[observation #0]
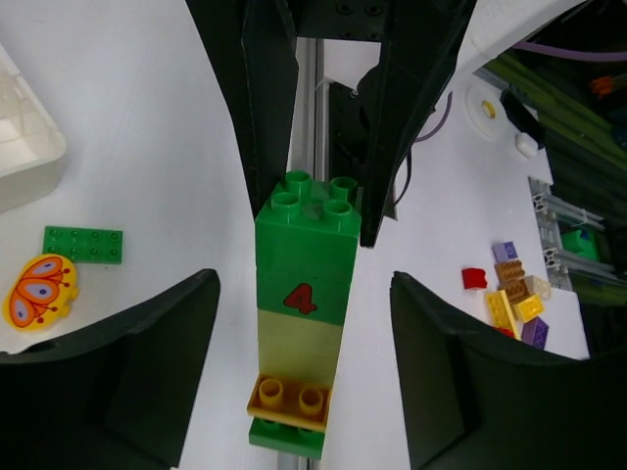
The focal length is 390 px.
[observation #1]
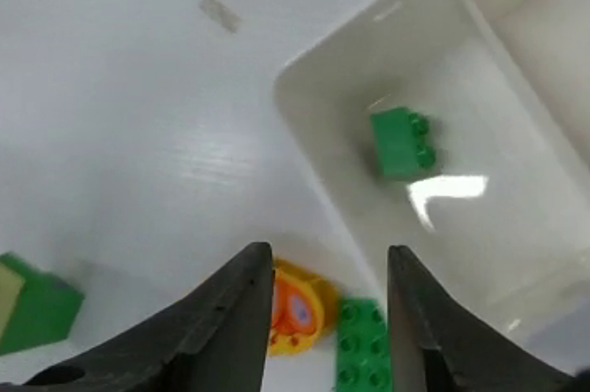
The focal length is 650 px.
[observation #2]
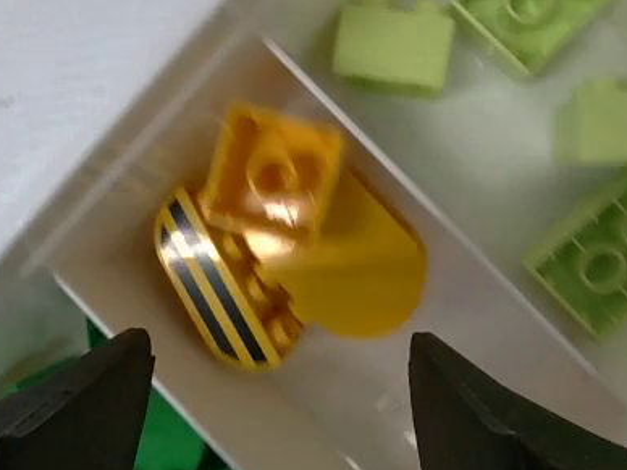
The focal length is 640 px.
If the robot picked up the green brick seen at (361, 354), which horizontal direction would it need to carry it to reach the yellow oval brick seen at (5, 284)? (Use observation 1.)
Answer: Left.
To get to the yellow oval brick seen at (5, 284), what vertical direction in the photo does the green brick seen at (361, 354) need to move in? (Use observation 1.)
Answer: Up.
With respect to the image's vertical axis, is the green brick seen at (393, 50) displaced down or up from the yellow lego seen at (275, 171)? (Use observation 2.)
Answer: Up.
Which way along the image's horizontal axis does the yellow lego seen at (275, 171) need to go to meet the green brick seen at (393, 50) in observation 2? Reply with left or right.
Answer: Right.
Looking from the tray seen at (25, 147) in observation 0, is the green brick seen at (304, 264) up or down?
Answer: Down.
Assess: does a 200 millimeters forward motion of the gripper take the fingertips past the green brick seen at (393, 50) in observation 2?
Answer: Yes.
